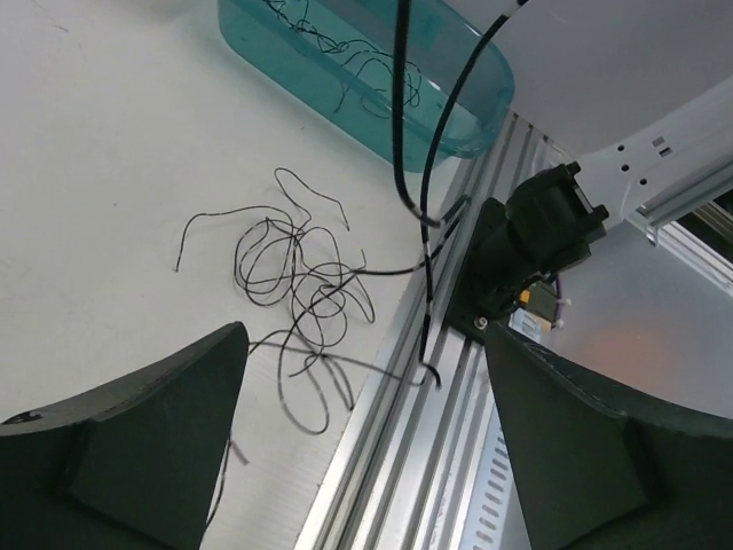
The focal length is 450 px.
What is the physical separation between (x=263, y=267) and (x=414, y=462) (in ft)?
0.717

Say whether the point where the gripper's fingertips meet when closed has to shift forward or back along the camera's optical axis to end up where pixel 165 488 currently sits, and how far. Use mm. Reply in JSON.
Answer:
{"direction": "back", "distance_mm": 56}

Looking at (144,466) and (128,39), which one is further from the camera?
(128,39)

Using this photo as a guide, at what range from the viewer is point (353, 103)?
485 mm

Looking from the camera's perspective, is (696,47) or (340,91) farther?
(696,47)

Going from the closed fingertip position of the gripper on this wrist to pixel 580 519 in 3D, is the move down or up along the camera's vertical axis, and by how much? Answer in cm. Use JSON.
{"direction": "down", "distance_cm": 2.7}

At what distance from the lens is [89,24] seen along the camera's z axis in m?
0.447

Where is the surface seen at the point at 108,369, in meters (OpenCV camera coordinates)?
(-0.179, 0.060, 0.322)

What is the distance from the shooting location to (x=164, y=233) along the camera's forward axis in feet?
1.258

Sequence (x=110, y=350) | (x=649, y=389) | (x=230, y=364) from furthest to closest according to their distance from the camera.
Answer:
(x=649, y=389), (x=110, y=350), (x=230, y=364)

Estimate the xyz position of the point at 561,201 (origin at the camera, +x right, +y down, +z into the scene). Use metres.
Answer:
(0.184, -0.076, 0.391)

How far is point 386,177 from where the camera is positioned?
0.521 metres

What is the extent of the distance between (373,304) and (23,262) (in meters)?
0.287

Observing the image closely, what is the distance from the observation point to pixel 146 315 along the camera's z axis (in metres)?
0.349

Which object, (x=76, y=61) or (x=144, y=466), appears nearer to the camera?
(x=144, y=466)

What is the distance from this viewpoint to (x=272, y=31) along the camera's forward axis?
452mm

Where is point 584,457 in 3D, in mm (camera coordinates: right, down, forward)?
(42, 31, 80)

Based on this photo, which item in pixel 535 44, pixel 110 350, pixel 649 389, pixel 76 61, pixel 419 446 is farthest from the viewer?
pixel 535 44

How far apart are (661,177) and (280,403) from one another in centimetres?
36.0

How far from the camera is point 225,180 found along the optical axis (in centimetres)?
43.1

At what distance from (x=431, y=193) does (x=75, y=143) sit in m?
0.370

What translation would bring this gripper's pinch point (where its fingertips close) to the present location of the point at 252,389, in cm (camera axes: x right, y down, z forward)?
(-8.1, 6.5, 20.8)

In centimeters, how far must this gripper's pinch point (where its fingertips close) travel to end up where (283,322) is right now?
25.1

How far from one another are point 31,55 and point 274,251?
0.282 meters

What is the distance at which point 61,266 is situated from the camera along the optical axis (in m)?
0.339

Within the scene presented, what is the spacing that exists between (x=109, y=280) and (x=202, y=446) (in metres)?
0.286

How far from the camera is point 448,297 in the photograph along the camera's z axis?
0.481m
